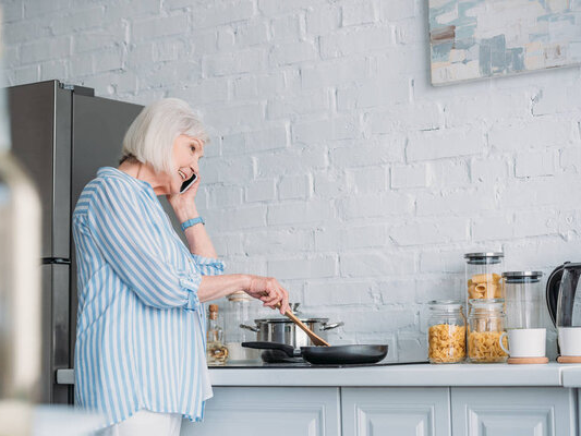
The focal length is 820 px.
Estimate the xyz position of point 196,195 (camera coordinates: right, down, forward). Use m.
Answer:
(-0.36, -0.09, 3.12)

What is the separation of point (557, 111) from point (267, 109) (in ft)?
3.36

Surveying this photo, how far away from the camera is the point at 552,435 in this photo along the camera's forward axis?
1876mm

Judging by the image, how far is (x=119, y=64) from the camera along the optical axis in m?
3.32

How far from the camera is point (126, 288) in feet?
6.80

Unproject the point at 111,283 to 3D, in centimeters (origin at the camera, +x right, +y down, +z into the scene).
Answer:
(-45, 17, 207)

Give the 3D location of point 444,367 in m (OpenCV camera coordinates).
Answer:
(0.38, 0.37, 2.03)

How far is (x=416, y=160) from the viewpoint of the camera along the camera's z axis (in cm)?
272

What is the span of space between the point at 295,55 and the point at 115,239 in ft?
4.05

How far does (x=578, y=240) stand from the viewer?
2470 mm

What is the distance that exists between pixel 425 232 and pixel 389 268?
0.17 m

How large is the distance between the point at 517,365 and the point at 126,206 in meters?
1.04

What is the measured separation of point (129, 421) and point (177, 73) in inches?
62.8

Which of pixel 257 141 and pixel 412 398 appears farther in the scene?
pixel 257 141

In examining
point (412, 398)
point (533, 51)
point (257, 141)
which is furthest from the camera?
point (257, 141)

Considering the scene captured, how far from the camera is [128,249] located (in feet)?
6.62

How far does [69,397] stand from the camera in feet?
8.55

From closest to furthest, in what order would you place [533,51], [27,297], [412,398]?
1. [27,297]
2. [412,398]
3. [533,51]

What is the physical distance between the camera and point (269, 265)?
295cm

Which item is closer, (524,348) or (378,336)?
(524,348)

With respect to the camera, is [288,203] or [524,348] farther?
[288,203]

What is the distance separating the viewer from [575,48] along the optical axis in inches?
98.1

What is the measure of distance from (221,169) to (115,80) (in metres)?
0.64
